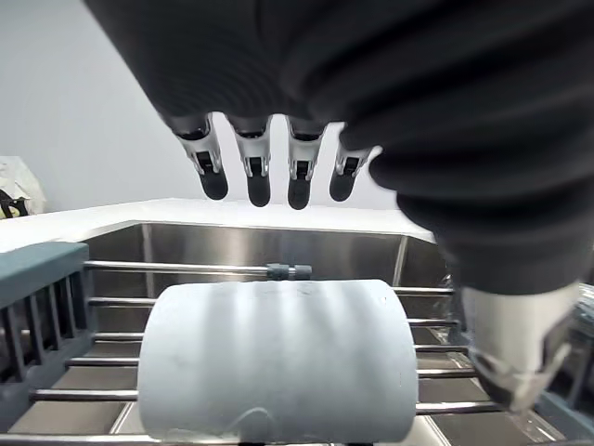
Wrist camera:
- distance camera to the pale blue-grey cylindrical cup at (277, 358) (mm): 72
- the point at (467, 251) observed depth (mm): 69
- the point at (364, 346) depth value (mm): 76
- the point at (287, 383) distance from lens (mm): 70
